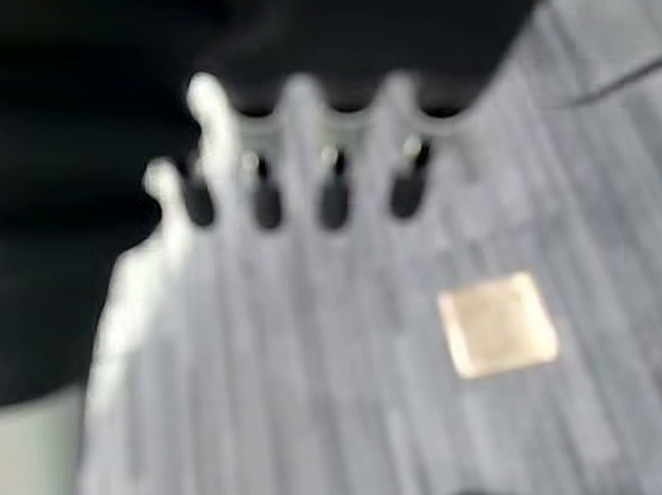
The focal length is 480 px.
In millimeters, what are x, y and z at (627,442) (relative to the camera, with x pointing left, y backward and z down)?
(-331, -530, 219)

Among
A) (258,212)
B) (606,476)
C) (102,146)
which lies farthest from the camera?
(606,476)

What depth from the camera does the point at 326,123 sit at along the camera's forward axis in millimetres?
134

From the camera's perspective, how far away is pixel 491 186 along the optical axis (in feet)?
2.277

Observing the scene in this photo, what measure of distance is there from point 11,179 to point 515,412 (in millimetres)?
604

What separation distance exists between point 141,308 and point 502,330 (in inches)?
22.06

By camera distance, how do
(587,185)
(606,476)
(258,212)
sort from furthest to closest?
(587,185) > (606,476) > (258,212)

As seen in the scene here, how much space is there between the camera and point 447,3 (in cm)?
7.8

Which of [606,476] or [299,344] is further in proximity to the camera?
[299,344]

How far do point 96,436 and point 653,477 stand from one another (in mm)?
743

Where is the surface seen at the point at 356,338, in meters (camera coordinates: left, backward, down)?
(-0.036, -0.658, 0.127)

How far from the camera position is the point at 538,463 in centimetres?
54.1

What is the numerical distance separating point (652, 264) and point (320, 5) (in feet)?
2.155

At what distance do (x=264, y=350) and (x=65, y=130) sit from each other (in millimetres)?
648

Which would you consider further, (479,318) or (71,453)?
(479,318)

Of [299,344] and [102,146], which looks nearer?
[102,146]

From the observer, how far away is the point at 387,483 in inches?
22.56

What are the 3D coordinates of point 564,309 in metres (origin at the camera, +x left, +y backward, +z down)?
(-0.288, -0.601, 0.078)

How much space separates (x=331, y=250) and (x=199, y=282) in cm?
22.6

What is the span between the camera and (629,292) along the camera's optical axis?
59.2 cm

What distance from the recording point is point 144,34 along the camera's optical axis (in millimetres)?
63

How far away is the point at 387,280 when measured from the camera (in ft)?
2.232

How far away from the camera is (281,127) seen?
0.137 metres
